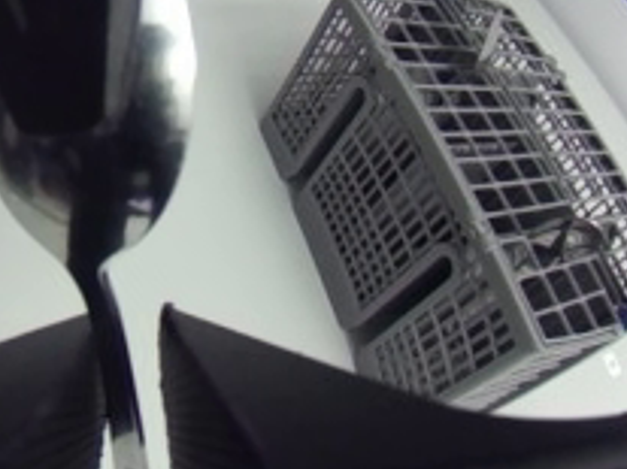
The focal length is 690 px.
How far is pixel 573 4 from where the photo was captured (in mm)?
756

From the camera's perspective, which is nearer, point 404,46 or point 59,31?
point 59,31

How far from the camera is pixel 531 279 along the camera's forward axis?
0.285m

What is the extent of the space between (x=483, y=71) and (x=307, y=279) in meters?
0.147

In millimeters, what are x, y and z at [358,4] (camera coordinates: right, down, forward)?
(26, -114, 333)

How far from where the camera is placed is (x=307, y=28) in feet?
1.692

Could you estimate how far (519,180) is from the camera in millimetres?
316

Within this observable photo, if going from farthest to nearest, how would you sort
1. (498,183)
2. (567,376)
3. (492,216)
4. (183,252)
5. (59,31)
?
(567,376) > (183,252) > (498,183) > (492,216) > (59,31)

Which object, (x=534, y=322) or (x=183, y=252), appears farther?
(x=183, y=252)

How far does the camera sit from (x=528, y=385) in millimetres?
336

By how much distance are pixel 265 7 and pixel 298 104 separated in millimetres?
156

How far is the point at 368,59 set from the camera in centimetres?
33.1

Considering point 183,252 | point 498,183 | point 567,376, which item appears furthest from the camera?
point 567,376

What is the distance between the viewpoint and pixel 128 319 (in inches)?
12.47

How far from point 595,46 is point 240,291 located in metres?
0.591

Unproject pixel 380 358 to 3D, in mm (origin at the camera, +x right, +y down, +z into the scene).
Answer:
(35, 63, 347)

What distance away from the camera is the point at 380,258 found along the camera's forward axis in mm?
343

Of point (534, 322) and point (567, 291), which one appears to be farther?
point (567, 291)

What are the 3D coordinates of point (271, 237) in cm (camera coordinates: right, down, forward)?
(-2.3, 0.2, 38.4)

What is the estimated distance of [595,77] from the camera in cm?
72.8

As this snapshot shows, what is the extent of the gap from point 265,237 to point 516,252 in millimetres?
147

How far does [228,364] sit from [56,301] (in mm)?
253

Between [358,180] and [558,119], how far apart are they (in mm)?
122
